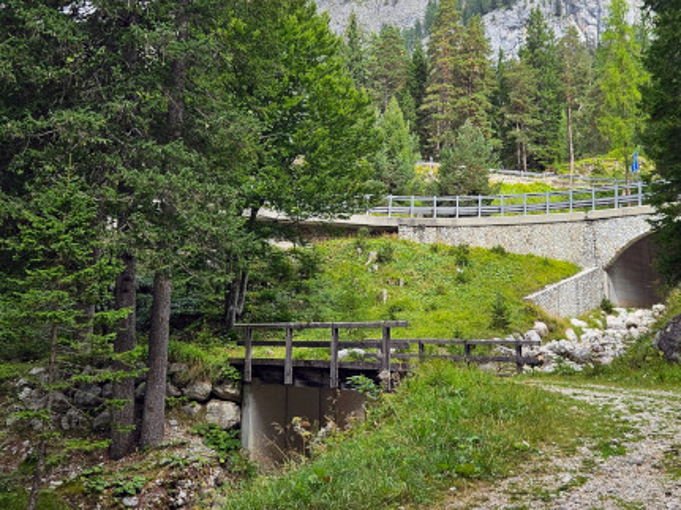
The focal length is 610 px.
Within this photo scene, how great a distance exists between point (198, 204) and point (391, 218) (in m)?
21.2

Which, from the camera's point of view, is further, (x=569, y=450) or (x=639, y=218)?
(x=639, y=218)

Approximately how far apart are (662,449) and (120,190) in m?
11.3

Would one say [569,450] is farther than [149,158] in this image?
No

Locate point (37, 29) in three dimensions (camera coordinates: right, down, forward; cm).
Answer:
(-602, -457, 1261)

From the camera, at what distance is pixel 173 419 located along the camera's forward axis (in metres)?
15.7

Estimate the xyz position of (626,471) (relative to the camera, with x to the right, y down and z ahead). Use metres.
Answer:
(2.90, 2.17, 6.09)

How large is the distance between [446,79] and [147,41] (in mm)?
44435

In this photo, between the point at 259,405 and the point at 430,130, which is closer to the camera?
the point at 259,405

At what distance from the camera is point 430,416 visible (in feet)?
25.8

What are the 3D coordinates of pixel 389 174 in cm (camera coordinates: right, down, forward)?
(328, -528, 3916)

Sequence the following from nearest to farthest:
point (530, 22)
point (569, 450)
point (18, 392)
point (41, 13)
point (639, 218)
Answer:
point (569, 450) < point (41, 13) < point (18, 392) < point (639, 218) < point (530, 22)

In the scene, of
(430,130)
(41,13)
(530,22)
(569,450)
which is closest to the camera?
(569,450)

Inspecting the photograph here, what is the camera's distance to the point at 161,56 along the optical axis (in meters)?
13.4

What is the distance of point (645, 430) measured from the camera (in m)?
8.04

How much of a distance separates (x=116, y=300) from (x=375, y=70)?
5523 cm

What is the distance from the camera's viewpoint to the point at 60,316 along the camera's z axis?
9579 mm

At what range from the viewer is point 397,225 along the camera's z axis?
110 ft

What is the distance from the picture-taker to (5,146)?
1391cm

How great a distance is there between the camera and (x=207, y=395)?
16.5 metres

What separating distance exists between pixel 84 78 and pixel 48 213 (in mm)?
4491

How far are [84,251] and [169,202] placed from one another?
314 cm

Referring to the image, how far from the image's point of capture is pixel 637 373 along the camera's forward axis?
15.9 m
